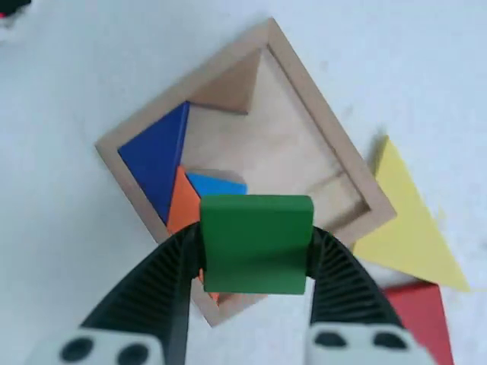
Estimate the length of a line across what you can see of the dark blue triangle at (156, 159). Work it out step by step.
Actual span: about 3.5 cm
Edge pixels: (118, 152), (179, 164)
Apparent span = sqrt((179 - 118)^2 + (164 - 152)^2) = 62 px
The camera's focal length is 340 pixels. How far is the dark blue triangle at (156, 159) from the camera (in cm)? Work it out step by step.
Distance from the camera = focal length * actual span / apparent span = 340 * 3.5 / 62 = 19.2 cm
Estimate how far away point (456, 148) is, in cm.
18.9
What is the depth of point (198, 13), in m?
0.185
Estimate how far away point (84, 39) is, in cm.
18.9
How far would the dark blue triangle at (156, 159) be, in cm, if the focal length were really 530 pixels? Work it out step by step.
Distance from the camera = focal length * actual span / apparent span = 530 * 3.5 / 62 = 29.9 cm
